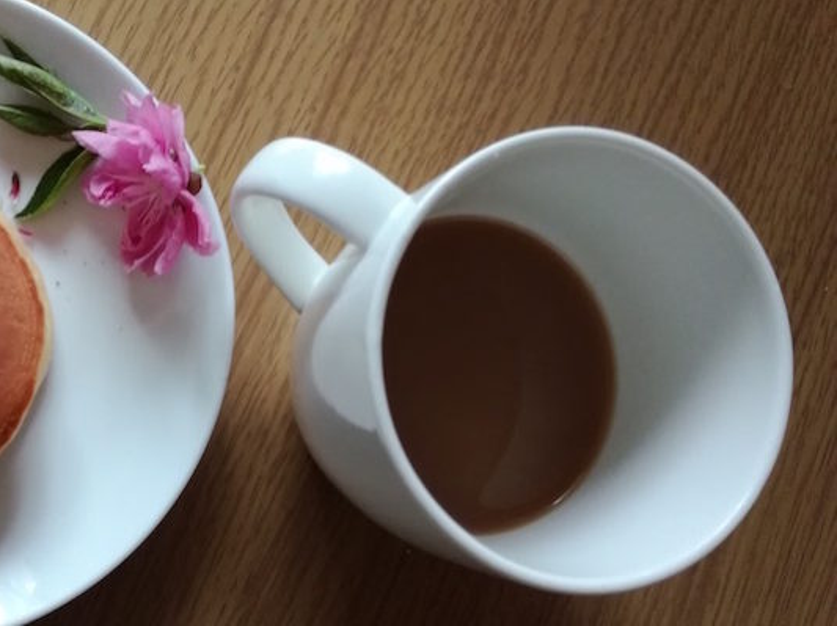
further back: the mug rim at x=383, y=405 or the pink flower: The pink flower.
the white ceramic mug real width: 3.6 in.
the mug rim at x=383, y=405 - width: 3.4 in.
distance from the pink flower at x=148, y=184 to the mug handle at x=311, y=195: 2.5 in.
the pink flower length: 1.5 in.
